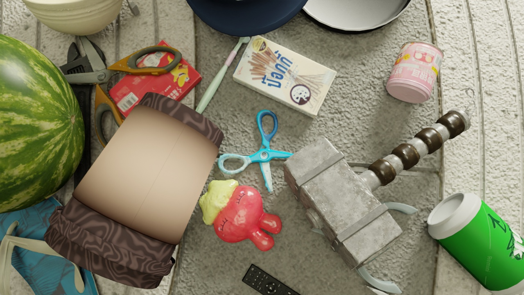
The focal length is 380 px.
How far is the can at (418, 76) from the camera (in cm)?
58.7
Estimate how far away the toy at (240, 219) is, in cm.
57.3
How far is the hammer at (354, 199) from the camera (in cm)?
55.5
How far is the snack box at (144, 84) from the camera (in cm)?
60.9
